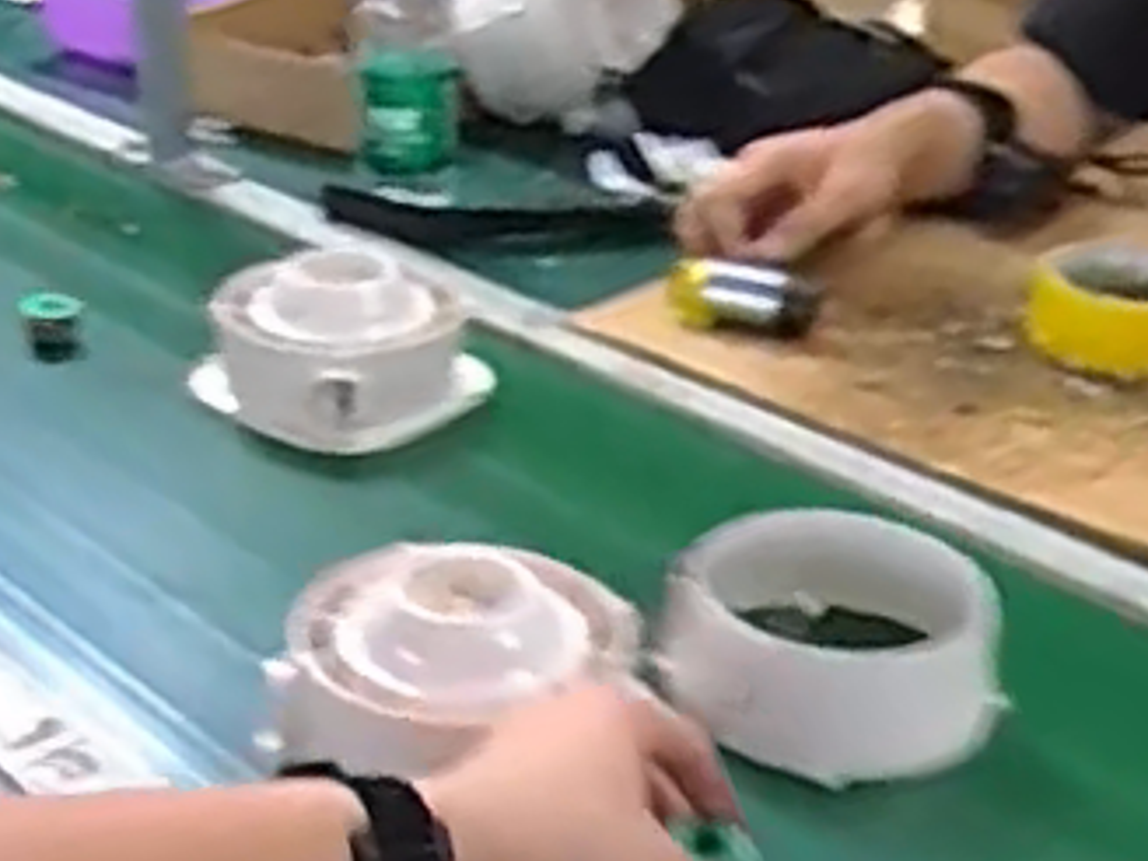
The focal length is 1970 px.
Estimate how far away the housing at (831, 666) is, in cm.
78.8
